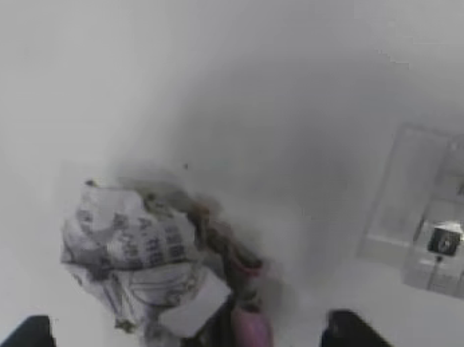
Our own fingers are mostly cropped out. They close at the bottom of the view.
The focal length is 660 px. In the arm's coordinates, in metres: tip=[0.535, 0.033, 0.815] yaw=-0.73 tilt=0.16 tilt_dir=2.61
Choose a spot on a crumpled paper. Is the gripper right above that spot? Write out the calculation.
Crumpled paper: at (168, 320)
Going straight down, the gripper lands at: (183, 332)
Offset right in the picture ≈ -0.003 m
Offset up in the picture ≈ 0.004 m
Picture right, in the arm's axes = (cos(yaw), sin(yaw)) = (cos(-0.73), sin(-0.73)) = (0.745, -0.667)
Picture up, in the arm's axes = (-sin(yaw), cos(yaw)) = (0.667, 0.745)
Move = offset right × picture right + offset up × picture up = -0.003 × (0.745, -0.667) + 0.004 × (0.667, 0.745) = (0.000, 0.005) m
Goal = tip + move = (0.535, 0.033) + (0.000, 0.005) = (0.535, 0.038) m
Length of the move = √(0.000² + 0.005²) = 0.005 m
Lined up (within 0.02 m)? 0.005 < 0.02, so yes
